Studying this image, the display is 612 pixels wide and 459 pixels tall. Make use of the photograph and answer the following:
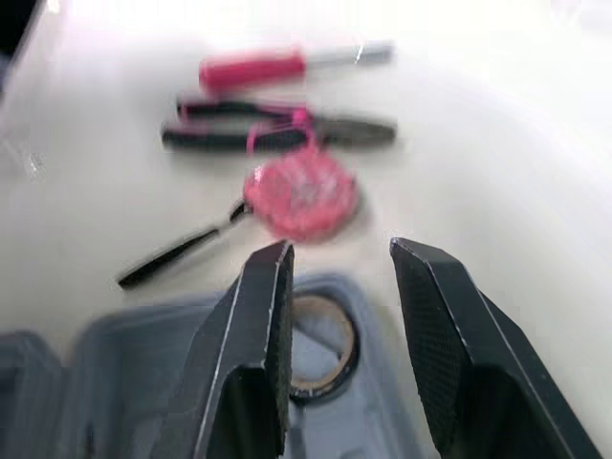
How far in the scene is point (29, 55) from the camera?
12.39 inches

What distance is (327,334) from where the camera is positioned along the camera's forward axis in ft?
0.501

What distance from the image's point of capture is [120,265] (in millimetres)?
182

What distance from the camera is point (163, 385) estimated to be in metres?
0.141

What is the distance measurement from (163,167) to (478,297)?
20.4 cm

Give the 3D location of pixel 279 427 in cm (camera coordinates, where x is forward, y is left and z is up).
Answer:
(6.3, 0.4, -3.4)

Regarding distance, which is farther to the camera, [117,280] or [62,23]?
[62,23]

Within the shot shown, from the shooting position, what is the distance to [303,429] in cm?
13.3

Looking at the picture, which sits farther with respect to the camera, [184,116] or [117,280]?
[184,116]

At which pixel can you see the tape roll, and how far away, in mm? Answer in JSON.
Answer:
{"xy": [316, 345], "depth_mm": 150}

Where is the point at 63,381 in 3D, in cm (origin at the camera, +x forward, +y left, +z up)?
(13.7, 8.9, -5.5)

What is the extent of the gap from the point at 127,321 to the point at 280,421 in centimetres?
11.1

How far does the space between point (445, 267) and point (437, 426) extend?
3.0 centimetres

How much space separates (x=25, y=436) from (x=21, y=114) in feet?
0.747

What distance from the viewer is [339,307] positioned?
15.5 cm

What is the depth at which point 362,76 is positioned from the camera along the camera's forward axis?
0.965 ft

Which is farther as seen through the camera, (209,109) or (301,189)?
(209,109)

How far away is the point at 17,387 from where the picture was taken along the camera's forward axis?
137mm
